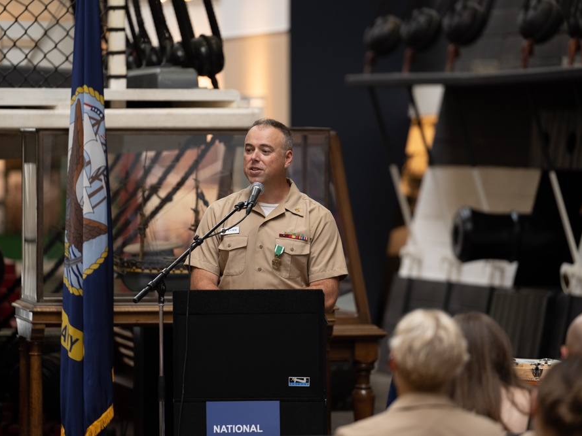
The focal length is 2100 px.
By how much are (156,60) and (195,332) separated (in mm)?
5973

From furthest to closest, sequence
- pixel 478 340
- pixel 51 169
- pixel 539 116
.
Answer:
pixel 539 116
pixel 51 169
pixel 478 340

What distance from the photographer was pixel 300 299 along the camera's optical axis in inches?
305

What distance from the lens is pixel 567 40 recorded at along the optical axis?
17.4 metres

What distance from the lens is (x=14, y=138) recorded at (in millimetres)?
11569

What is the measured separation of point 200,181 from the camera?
1100 cm

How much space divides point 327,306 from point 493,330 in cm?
271

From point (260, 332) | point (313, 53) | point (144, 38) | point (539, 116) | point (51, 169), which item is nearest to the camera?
point (260, 332)

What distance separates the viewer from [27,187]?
10632 mm

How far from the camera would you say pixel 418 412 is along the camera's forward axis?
519cm

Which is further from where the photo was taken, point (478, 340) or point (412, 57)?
point (412, 57)

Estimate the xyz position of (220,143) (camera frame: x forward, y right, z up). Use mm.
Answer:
(10896, -366, 386)

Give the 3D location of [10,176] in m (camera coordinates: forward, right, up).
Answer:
(30.32, -4.04, 0.60)

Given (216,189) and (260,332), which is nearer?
(260,332)

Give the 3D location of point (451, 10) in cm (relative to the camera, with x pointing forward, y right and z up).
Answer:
(1834, 140, 181)

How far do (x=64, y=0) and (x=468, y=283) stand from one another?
7315 millimetres

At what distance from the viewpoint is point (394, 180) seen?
21.3 metres

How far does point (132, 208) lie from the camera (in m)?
10.9

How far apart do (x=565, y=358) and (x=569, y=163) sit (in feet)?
39.7

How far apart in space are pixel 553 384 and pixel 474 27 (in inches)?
497

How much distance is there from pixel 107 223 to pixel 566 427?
461 cm

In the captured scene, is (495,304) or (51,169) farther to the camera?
(495,304)

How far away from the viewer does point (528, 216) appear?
17951mm
